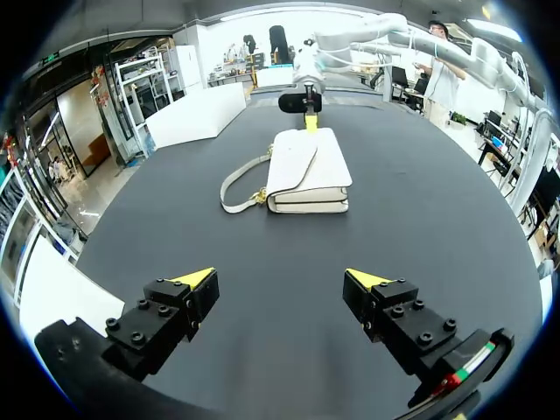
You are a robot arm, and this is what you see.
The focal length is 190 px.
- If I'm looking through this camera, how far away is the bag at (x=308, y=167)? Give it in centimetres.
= 31.5
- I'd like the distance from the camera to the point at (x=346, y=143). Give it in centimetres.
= 48.4
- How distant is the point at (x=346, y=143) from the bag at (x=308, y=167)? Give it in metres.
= 0.249
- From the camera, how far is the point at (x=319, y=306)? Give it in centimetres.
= 20.3
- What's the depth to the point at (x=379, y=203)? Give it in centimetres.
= 31.2
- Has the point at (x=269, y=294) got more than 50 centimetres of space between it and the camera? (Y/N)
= N.
